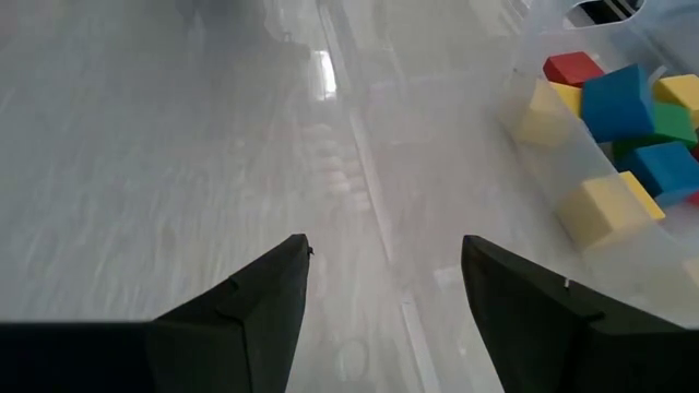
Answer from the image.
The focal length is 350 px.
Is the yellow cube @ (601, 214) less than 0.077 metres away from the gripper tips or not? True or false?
false
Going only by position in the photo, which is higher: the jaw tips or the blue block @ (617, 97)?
the blue block @ (617, 97)
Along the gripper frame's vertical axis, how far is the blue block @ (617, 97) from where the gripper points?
up 3.7 centimetres
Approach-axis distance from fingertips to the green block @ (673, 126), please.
11.8 centimetres
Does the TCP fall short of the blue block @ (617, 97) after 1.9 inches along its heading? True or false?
true
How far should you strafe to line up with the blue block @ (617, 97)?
right 14.7 centimetres
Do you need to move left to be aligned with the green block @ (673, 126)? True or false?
false
